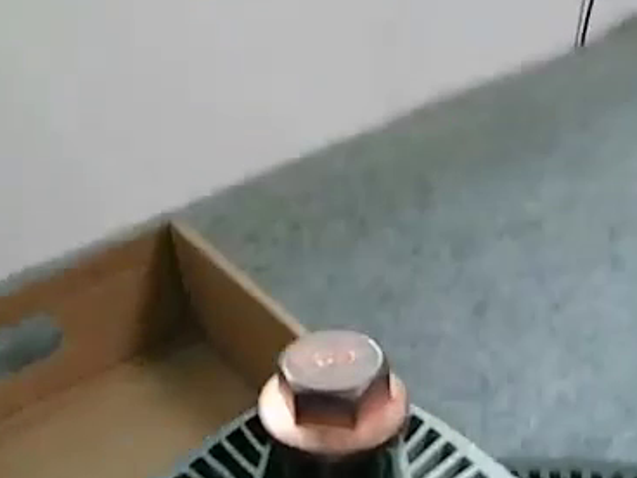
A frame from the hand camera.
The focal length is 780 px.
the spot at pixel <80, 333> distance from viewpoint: 365 mm
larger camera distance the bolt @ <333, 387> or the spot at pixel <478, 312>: The spot at pixel <478, 312>
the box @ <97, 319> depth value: 367 mm
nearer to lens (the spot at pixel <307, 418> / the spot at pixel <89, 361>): The spot at pixel <307, 418>
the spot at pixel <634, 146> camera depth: 528 mm
